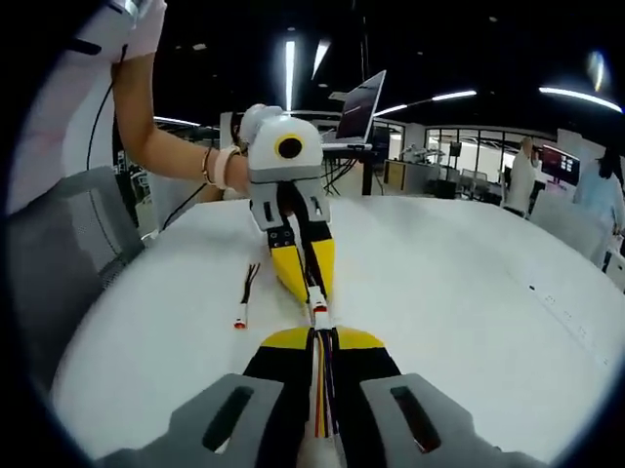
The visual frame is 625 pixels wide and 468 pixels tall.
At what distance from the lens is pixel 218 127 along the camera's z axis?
18.054 ft

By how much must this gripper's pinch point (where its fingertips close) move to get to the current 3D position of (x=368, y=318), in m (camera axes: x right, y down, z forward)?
(0.031, 0.015, 0.041)

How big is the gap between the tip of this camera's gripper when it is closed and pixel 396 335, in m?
0.061

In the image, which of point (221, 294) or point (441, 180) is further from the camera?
point (441, 180)

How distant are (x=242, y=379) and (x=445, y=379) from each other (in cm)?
13.5

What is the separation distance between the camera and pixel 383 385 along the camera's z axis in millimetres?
60

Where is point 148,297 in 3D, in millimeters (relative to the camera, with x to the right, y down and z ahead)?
(-190, 66, 164)

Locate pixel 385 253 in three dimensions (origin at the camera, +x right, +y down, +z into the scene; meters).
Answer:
(0.091, 0.022, 0.279)

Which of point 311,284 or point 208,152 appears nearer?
point 311,284

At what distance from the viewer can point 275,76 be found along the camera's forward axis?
352.8cm

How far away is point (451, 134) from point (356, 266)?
23.112 ft

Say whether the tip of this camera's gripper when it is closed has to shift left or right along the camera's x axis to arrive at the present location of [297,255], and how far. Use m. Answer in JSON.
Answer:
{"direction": "left", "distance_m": 0.030}

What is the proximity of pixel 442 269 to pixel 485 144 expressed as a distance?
6.491 metres

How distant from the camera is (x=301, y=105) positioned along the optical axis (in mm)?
5399

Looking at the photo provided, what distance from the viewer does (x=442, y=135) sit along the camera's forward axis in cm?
520.9

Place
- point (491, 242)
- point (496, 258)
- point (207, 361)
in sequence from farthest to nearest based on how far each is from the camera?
point (491, 242) > point (496, 258) > point (207, 361)

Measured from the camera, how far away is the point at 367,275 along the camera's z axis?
23.1cm

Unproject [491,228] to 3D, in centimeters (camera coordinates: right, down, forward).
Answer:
(44.9, -2.5, 40.3)

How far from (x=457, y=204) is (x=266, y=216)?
702mm

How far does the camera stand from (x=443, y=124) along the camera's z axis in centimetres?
502.4

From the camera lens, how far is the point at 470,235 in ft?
1.154

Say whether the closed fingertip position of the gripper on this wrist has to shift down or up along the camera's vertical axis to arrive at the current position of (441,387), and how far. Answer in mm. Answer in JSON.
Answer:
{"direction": "down", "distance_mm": 49}

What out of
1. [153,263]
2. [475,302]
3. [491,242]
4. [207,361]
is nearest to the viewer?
[207,361]

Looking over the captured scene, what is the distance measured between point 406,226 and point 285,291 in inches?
11.09

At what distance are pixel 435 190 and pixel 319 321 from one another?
5.526 m

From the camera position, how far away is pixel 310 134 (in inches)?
7.21
